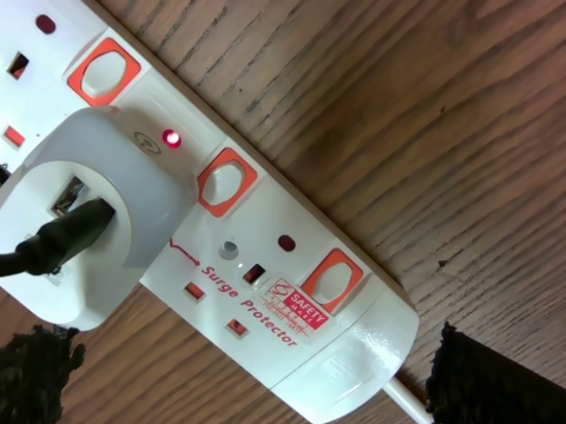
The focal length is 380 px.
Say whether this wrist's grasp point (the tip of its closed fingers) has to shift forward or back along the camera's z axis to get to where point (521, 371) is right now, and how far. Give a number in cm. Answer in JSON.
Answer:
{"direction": "back", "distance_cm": 2.1}

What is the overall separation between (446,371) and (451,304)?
0.272 feet

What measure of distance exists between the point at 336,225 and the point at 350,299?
3.1cm

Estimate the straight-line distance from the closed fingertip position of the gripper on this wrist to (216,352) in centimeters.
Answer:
9.8

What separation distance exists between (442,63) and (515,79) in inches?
1.04

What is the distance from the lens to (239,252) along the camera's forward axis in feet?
0.451

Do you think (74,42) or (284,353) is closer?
(74,42)

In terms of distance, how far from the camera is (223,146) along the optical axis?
13.1 cm

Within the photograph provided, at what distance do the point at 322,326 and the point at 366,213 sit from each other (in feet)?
0.158

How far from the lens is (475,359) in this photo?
3.24 inches

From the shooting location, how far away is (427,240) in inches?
6.33

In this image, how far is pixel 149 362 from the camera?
187 mm

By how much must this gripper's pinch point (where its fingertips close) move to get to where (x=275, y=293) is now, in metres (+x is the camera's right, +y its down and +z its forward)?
(0.005, -0.004, 0.047)

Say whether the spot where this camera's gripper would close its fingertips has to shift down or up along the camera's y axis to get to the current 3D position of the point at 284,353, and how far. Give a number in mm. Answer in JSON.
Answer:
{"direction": "down", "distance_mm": 21}

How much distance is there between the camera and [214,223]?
134mm

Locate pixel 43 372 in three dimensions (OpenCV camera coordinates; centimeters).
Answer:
(-5.3, 3.5, 8.0)

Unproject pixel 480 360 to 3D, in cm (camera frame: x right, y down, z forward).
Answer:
(4.0, 3.0, 8.1)

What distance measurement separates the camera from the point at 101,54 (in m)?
0.121

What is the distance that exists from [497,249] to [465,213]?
0.021 m

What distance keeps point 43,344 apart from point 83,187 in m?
0.041

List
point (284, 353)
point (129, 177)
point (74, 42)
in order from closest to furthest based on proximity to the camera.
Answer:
point (129, 177), point (74, 42), point (284, 353)

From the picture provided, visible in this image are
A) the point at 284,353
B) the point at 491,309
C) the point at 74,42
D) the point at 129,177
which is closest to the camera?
the point at 129,177

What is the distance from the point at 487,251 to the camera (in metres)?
0.162

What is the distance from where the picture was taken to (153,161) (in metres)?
0.102

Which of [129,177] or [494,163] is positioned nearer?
[129,177]

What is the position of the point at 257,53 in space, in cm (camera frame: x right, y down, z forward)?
(-0.9, -5.8, 14.0)

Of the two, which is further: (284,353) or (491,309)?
(491,309)
